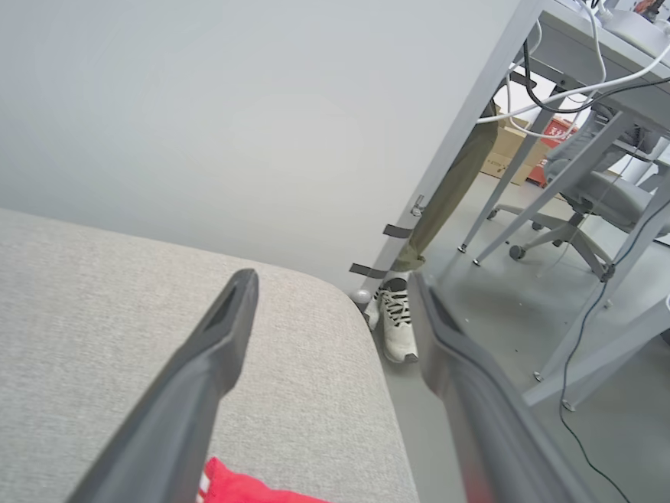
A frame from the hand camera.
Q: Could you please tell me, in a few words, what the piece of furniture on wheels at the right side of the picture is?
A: A grey office chair.
Q: When you look at this photo, can you tell me which of the two, pixel (385,26) or the white shoe seen at (397,325), is positioned farther away from the camera that took it?
A: white shoe seen at (397,325)
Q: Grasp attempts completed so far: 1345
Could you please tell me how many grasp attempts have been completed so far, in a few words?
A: 1345 grasp attempts
Q: Checking: how far is pixel (283,82) from my camera right now? In millimetres, please. Leave out the unit.
A: 478
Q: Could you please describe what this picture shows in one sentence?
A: Two dark gripper fingers reach over a light grey fabric surface with a bit of red cloth on it, beside a pale panel, with a person's leg and shoe, a desk with cables and an office chair in the background.
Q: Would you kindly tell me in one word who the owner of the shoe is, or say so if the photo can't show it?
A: Unknown
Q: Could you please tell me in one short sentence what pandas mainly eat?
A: Giant pandas mainly eat bamboo.
